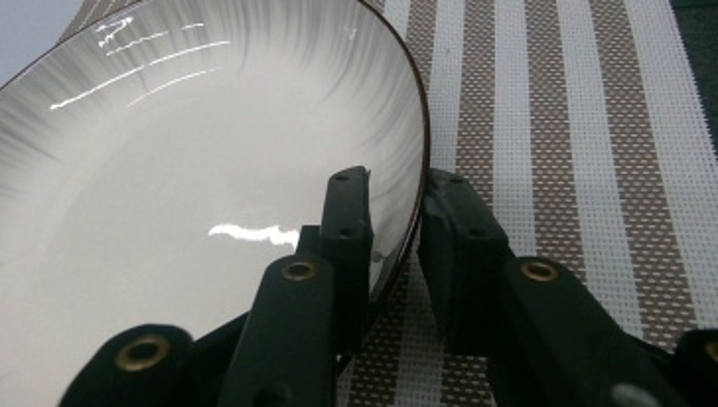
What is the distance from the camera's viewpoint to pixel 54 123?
17.2 cm

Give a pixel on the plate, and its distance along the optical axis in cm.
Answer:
(160, 186), 16.2 cm

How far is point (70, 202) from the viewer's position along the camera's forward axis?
6.67 inches

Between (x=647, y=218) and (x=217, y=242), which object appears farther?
(x=217, y=242)

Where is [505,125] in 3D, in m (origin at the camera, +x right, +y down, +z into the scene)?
(0.047, -0.025, 0.136)

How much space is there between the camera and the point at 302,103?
0.502 ft

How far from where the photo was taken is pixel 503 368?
0.220 feet

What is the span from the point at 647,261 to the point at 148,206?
15.9 centimetres

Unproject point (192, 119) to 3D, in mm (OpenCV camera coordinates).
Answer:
(-67, -34, 170)

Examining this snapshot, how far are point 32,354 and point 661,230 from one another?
0.181 metres

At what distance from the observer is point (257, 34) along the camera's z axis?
164 millimetres

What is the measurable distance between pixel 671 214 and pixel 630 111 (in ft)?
0.115

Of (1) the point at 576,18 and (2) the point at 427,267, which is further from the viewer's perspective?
(1) the point at 576,18

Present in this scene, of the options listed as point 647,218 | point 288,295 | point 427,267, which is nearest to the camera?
point 288,295

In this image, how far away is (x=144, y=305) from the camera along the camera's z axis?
132mm

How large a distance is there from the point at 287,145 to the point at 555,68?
95 mm

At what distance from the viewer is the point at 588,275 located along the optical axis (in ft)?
0.355

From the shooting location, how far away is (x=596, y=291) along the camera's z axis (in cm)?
10.6
